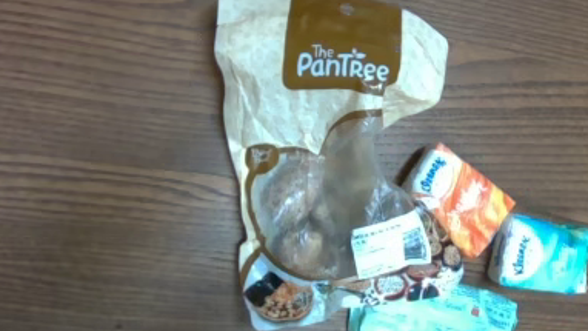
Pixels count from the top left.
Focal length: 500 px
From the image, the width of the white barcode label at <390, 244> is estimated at 1.3 in.
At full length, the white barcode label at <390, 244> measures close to 1.8 in.
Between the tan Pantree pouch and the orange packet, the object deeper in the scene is the orange packet.
